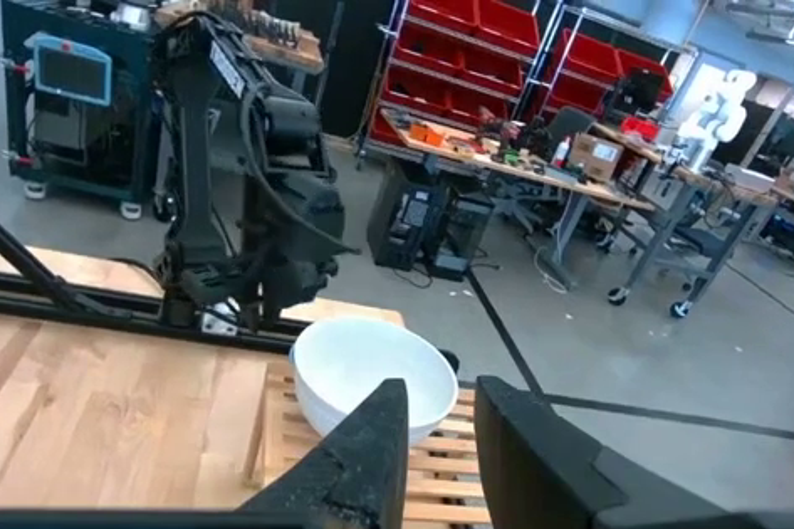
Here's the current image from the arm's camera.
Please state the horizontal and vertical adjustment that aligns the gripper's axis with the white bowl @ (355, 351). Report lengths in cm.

4.0 cm to the left and 17.2 cm down

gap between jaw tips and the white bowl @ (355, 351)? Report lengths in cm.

41.8 cm

